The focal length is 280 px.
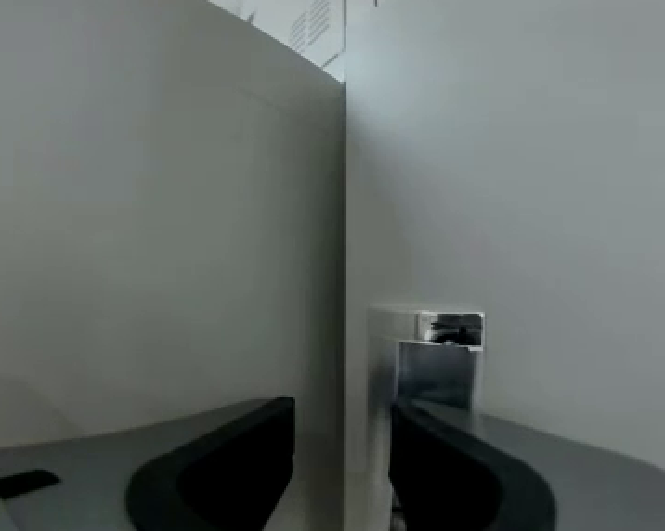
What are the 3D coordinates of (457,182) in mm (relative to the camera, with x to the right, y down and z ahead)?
(53, -35, 110)

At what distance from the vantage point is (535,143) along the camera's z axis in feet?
0.316

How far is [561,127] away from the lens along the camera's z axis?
0.092 m

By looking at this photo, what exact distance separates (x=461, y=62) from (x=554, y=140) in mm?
53

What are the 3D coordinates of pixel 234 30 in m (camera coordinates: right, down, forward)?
(-0.048, -0.113, 0.108)

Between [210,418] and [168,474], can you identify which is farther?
[210,418]

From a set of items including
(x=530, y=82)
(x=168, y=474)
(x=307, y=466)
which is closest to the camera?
(x=168, y=474)

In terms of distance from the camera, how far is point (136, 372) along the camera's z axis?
0.270 feet

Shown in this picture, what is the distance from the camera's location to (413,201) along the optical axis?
11.3cm

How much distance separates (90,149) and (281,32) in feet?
0.956

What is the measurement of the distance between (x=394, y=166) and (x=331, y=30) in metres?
0.163

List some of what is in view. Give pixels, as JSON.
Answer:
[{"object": "metal handle", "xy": [439, 355]}]

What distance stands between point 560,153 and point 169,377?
0.557ft

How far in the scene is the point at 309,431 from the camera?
0.131 meters

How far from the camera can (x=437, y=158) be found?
11.2cm

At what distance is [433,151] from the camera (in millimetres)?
112

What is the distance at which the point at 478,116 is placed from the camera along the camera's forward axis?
0.111 meters

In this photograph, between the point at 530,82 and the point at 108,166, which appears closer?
the point at 108,166
